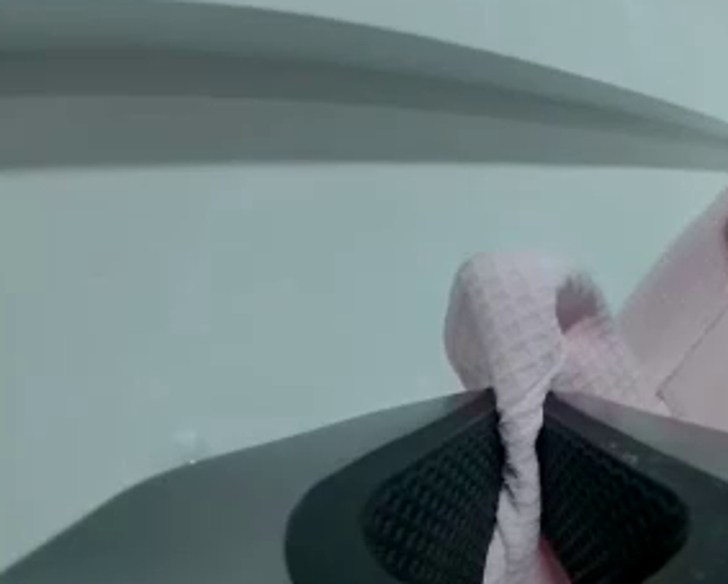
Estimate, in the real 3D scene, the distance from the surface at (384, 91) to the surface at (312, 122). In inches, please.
5.3 inches

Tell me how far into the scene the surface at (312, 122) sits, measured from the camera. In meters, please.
0.566 meters

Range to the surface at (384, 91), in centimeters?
59.5 centimeters

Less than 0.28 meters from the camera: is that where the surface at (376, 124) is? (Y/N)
N

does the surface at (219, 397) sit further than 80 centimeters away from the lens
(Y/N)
N

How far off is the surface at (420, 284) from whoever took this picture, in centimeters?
66.9 centimeters

